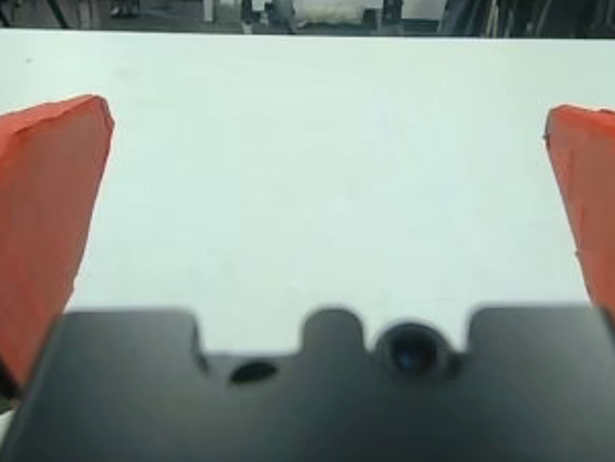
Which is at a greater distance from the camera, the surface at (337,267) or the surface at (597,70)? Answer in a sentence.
The surface at (597,70) lies farther out.
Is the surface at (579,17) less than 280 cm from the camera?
Yes.
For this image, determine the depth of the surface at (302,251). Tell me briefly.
Looks like 28.2 cm.
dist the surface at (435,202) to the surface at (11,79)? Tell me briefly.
About 36.5 cm.
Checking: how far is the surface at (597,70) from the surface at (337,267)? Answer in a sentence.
I'd say 43.4 cm.
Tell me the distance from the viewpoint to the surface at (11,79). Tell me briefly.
Depth: 49.5 cm.
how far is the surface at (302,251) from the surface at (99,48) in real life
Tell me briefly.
Looks like 41.2 cm.
